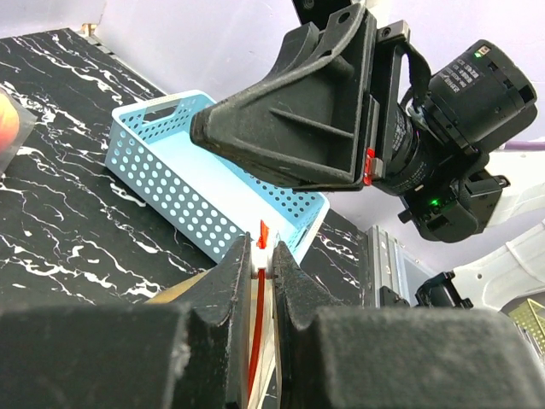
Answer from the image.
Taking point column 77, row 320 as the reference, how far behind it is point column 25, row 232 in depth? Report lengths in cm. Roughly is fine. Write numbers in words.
thirty centimetres
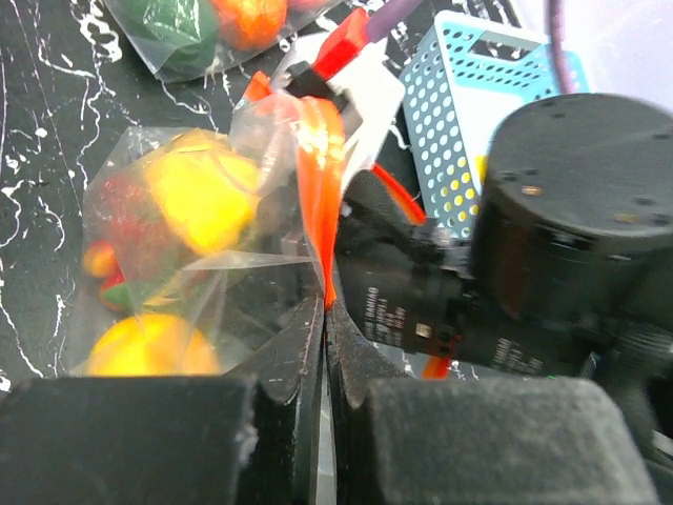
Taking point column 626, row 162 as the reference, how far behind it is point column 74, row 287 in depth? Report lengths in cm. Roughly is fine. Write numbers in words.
seventeen centimetres
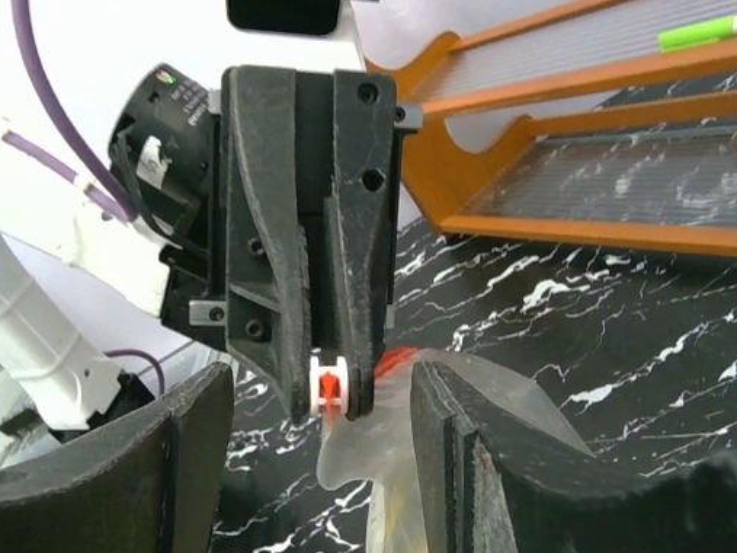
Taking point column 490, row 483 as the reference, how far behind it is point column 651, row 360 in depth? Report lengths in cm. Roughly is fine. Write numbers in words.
thirty centimetres
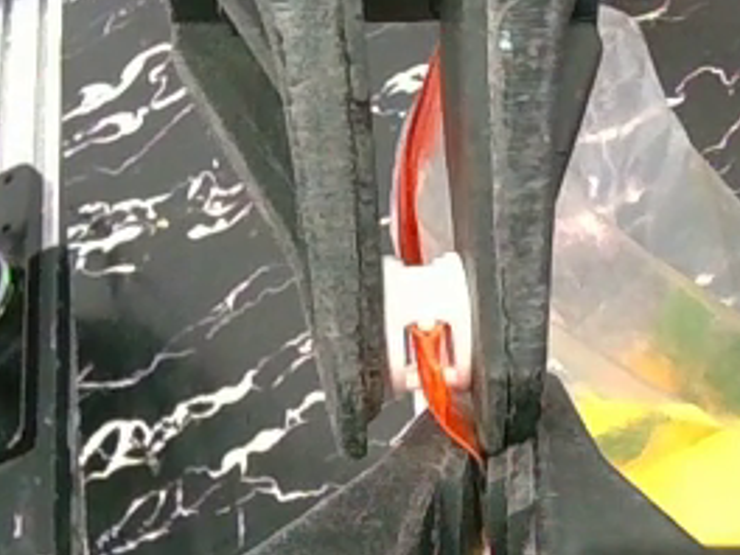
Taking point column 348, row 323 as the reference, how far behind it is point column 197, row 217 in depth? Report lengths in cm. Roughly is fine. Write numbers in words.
forty-six centimetres
